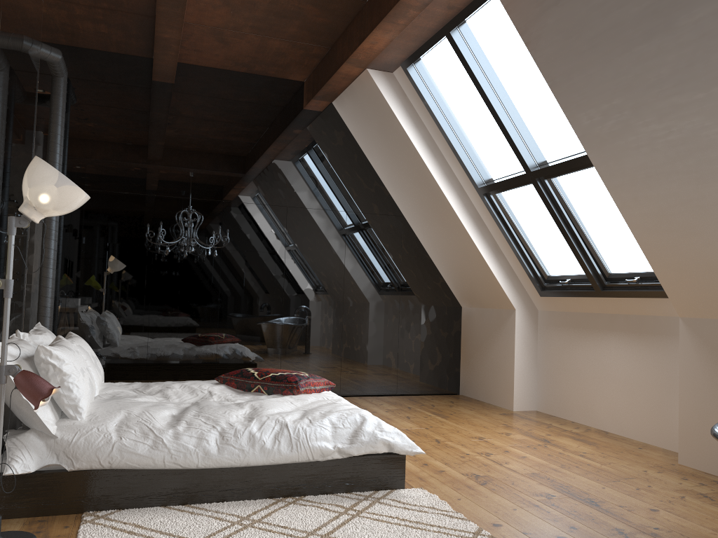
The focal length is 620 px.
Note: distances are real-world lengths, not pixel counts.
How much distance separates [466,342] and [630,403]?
2.26m

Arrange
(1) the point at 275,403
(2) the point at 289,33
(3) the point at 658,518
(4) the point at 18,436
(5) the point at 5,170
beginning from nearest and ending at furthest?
(4) the point at 18,436 < (3) the point at 658,518 < (1) the point at 275,403 < (5) the point at 5,170 < (2) the point at 289,33

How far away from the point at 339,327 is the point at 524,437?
8.01ft

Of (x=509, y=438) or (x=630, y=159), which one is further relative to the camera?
(x=509, y=438)

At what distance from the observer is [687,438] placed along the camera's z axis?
13.7 ft

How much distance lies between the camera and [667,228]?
3906 millimetres

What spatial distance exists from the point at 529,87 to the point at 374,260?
2.83 metres

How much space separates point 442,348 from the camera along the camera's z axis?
7.10 m

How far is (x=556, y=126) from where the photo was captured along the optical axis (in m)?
4.57

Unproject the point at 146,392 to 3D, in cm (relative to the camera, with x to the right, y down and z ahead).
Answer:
(-139, 81, 407)

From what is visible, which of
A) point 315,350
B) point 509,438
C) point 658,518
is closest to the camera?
point 658,518

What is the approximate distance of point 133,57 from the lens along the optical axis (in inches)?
240

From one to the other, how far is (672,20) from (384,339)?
14.7 ft

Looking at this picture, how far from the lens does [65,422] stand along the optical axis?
2983 mm

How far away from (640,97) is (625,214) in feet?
2.96

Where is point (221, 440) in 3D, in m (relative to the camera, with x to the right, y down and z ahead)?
(-0.69, 0.87, 3.14)

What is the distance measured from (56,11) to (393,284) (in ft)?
13.5

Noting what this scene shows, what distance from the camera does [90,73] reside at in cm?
597

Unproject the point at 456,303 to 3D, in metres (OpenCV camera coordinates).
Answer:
(1.12, 0.40, 7.18)

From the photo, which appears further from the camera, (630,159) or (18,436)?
(630,159)

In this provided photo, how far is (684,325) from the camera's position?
4.26 meters

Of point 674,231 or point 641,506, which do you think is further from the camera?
point 674,231

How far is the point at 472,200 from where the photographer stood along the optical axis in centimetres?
603
